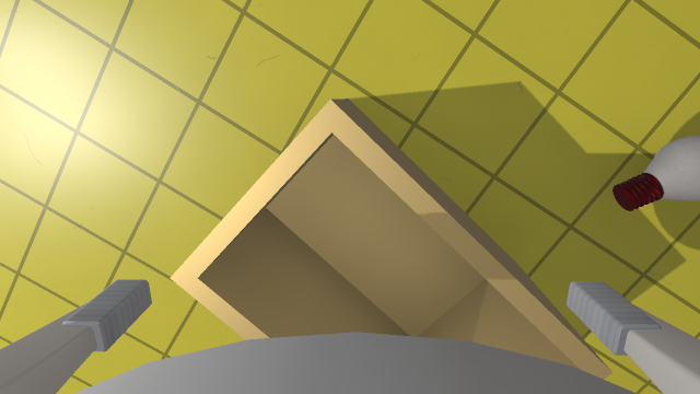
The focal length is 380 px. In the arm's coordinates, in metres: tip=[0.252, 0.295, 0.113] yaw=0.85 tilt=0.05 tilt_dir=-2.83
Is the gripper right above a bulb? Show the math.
Bulb: at (665, 176)
Spot straight below the gripper: (365, 192)
Offset right in the picture ≈ 0.132 m
Offset up in the picture ≈ 0.013 m
Picture right, in the arm's axes = (cos(yaw), sin(yaw)) = (cos(0.85), sin(0.85)) = (0.660, 0.751)
Picture up, in the arm's axes = (-sin(yaw), cos(yaw)) = (-0.751, 0.660)
Move = offset right × picture right + offset up × picture up = 0.132 × (0.660, 0.751) + 0.013 × (-0.751, 0.660) = (0.077, 0.108) m
Target = tip + move = (0.252, 0.295) + (0.077, 0.108) = (0.329, 0.403) m
Distance to move = √(0.077² + 0.108²) = 0.133 m
Lined up (within 0.02 m)? 0.133 ≥ 0.02, so no
